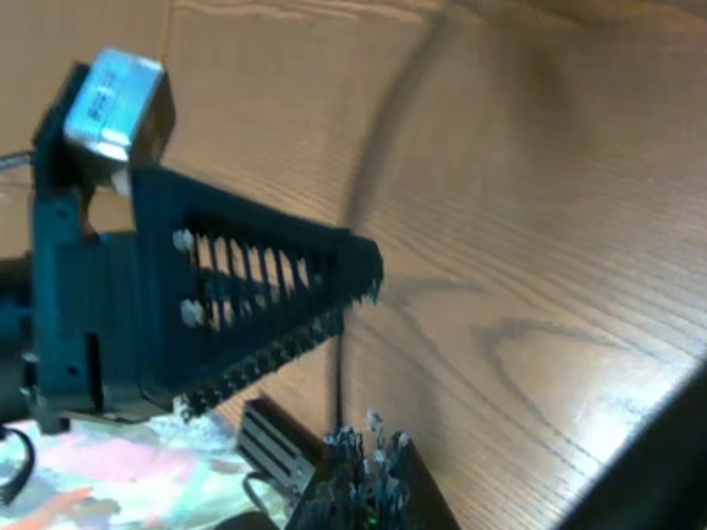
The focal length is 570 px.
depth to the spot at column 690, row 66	316 mm
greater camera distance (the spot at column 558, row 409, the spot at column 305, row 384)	the spot at column 305, row 384
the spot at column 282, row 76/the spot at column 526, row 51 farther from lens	the spot at column 282, row 76
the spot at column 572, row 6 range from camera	367 mm
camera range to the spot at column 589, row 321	355 mm
